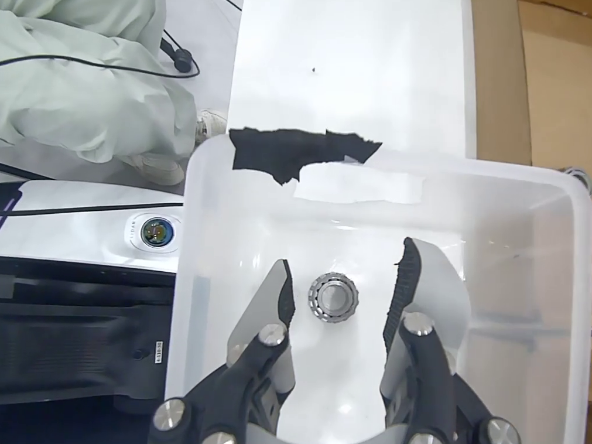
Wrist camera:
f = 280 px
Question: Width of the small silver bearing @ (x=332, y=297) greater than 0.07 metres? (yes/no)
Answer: No

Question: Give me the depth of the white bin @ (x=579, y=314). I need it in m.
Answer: Somewhere near 0.130 metres.

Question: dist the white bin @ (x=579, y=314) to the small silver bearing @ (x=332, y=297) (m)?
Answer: Estimated: 0.145 metres.

